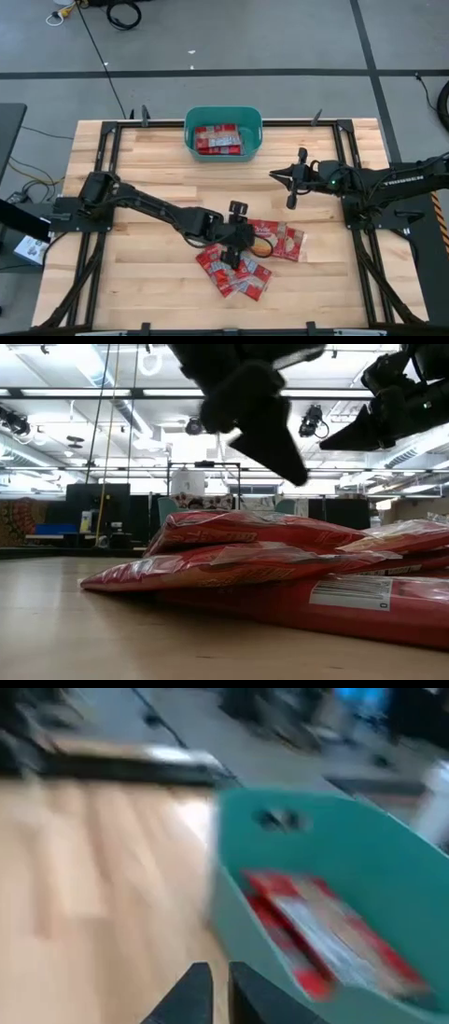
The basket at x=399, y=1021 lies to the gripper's right.
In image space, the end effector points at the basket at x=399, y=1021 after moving down.
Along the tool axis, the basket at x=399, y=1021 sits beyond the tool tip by 8.2 centimeters.
